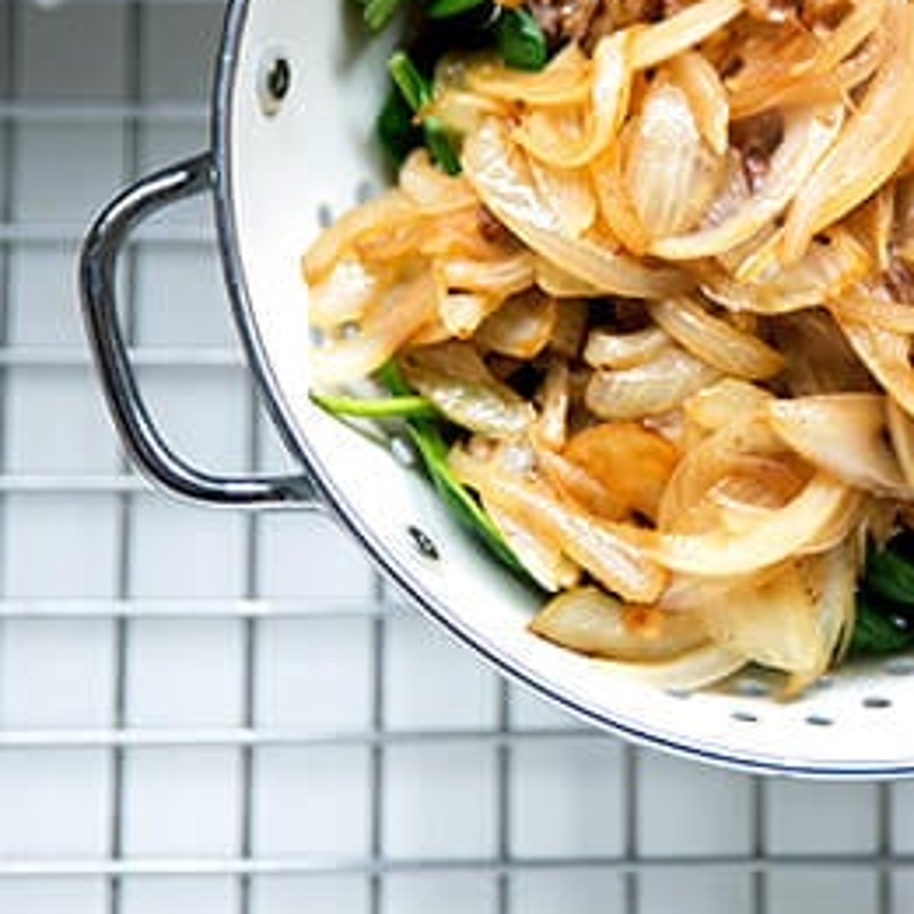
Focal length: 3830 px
How far does the colander handle at (124, 365) lie from the point of view of this shot in cm?
Answer:
70.9 centimeters
How much is the distance from the spot at pixel (656, 628) to the colander handle at (124, 365) in cm?
Answer:
11.1 centimeters
From the camera's point of view, which is nearer: the spot at pixel (50, 670) or the spot at pixel (688, 597)?
Answer:
the spot at pixel (688, 597)
Say the depth of the spot at pixel (499, 590). Answer in cm.
Answer:
73.3 centimeters
Looking at this photo, what's the depth of the spot at pixel (656, 628) in cm?
Answer:
72.5 centimeters
Estimate the distance that separates the spot at pixel (688, 597) and the spot at pixel (499, 590). Answer in cm.
Answer:
3.8 centimeters
